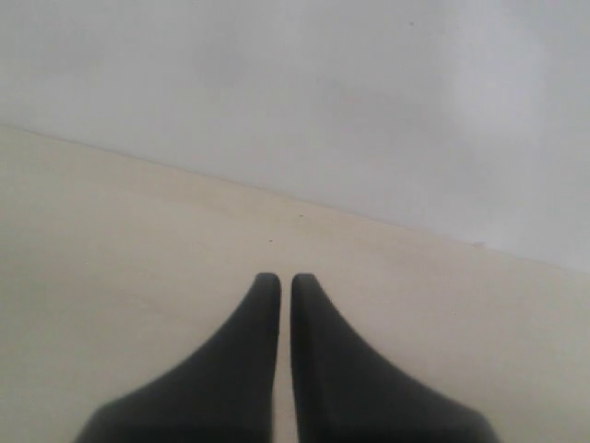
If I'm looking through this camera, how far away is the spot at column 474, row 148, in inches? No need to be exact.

~26 inches

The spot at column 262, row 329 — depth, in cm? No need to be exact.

~9 centimetres

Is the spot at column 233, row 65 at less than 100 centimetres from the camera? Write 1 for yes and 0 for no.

1

